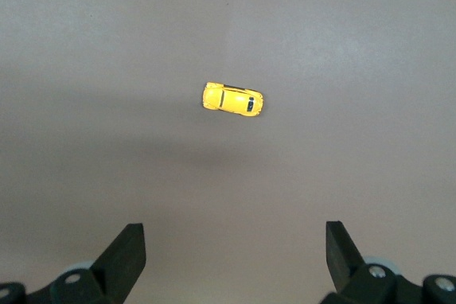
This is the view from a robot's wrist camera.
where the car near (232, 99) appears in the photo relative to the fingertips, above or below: above
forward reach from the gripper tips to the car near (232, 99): 36 centimetres
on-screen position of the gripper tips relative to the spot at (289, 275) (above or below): above
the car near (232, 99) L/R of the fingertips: left
